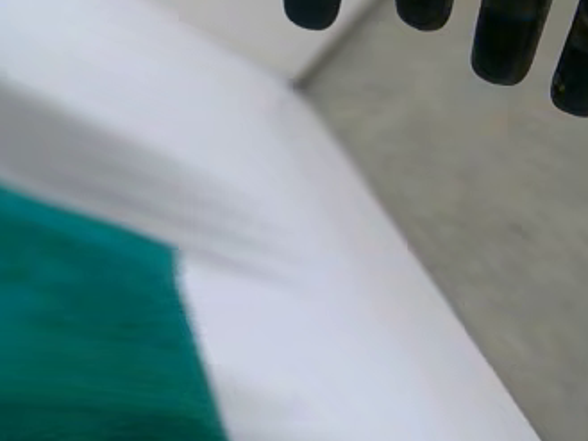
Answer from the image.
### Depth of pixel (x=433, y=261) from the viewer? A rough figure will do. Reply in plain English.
That's 73 centimeters.

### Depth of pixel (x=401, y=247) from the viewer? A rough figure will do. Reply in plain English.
That's 73 centimeters.

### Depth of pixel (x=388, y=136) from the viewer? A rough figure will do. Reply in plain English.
That's 82 centimeters.

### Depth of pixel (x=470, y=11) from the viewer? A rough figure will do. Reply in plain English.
That's 79 centimeters.

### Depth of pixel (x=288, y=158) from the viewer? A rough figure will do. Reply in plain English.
That's 71 centimeters.

